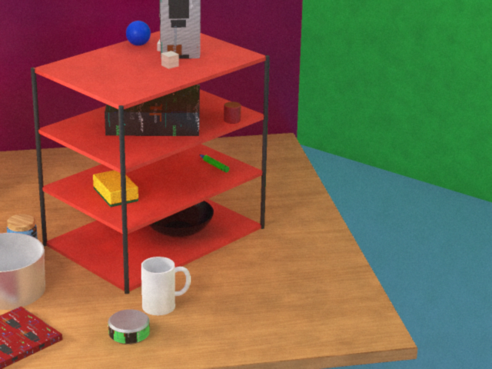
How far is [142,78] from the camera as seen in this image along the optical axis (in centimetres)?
247.0

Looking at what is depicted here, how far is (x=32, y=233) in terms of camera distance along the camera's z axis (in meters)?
2.606

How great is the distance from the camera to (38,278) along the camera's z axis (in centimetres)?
248.1

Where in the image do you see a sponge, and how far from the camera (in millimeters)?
(111,187), 2563 millimeters

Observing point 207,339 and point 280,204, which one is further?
point 280,204

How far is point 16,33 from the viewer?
9.950 ft

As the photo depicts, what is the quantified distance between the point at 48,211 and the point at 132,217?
42.4 cm

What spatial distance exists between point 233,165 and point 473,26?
1815mm

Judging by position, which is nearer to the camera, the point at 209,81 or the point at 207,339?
the point at 207,339

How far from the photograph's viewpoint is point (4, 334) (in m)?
2.347

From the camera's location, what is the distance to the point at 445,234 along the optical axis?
424.8 centimetres

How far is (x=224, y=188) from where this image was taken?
104.49 inches

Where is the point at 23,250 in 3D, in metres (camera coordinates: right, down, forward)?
(-0.496, 0.148, 2.575)

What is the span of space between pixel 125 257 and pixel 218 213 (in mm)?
424

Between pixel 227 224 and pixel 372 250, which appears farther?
pixel 372 250

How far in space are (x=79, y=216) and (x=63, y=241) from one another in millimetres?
146

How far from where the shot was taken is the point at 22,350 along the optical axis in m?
2.300

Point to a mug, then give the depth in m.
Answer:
(161, 285), 2.418 m

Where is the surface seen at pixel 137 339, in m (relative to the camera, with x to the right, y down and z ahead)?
(-0.219, 0.315, 2.347)
